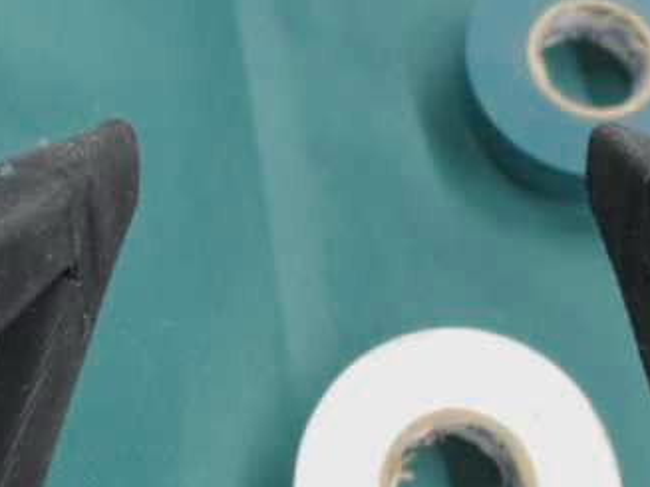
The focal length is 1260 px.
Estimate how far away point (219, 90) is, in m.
0.355
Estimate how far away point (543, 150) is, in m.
0.334
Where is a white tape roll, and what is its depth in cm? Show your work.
Location: (474, 384)
Edge pixels: (306, 431), (602, 428)
Size in pixels = sqrt((602 - 306)^2 + (431 - 428)^2) = 296 px
True size: about 7.1 cm
Depth = focal length * true size / size in pixels = 1260 * 7.1 / 296 = 30.2 cm
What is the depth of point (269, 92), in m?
0.356
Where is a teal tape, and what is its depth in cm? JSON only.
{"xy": [605, 0], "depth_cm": 35.5}
